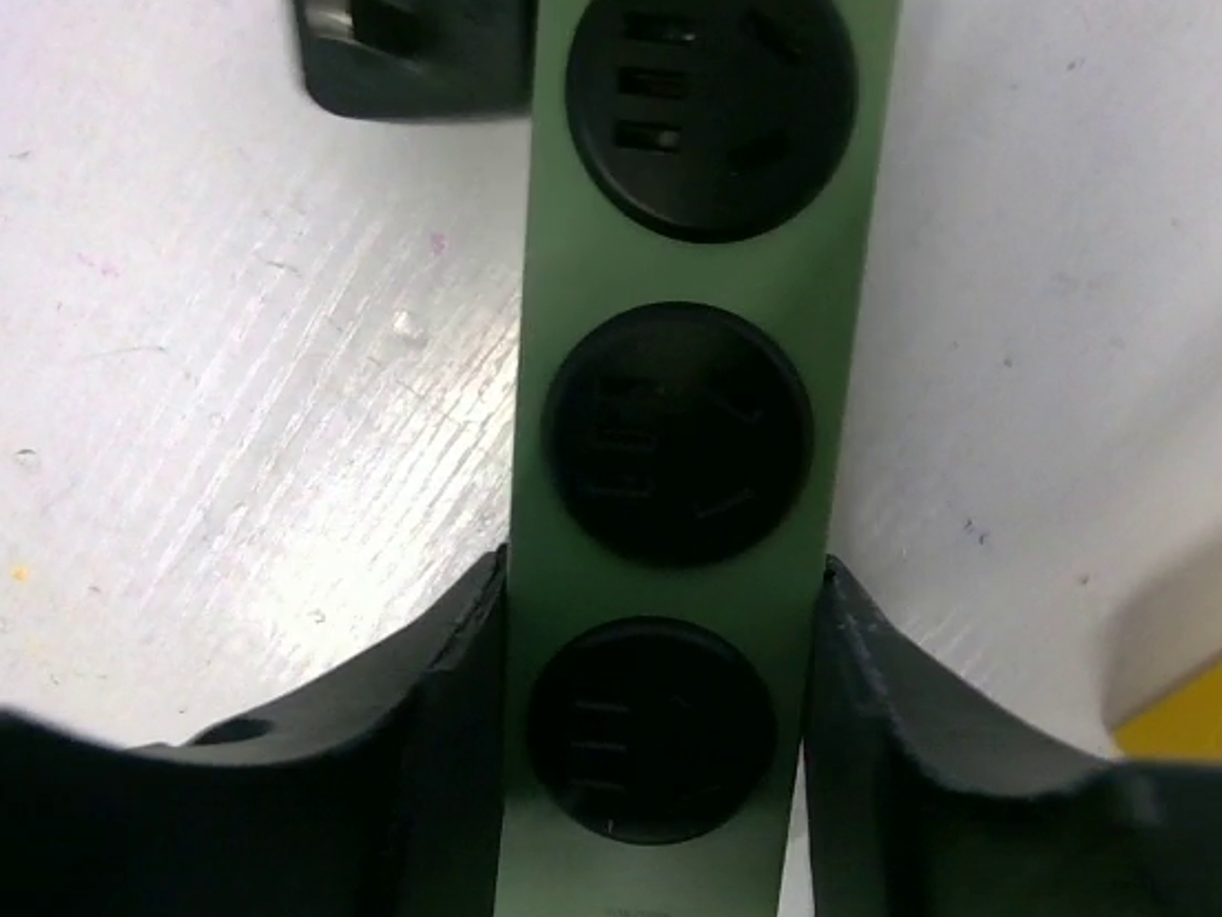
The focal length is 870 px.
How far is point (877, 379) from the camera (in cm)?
14.6
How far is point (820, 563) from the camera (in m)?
0.12
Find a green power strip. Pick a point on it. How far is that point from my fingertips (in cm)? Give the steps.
Where the fingertips would meet: at (670, 574), depth: about 14.9 cm
Green power strip: at (716, 65), depth: about 10.0 cm
Forward = object depth - fingertip depth = 10.0 - 14.9 = -4.9 cm
Right of the fingertips: about 0.7 cm
Down from the fingertips: about -6.4 cm
Straight-line distance = sqrt(forward^2 + right^2 + down^2) = sqrt((-4.9)^2 + 0.7^2 + (-6.4)^2) = 8.1 cm
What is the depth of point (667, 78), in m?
0.10
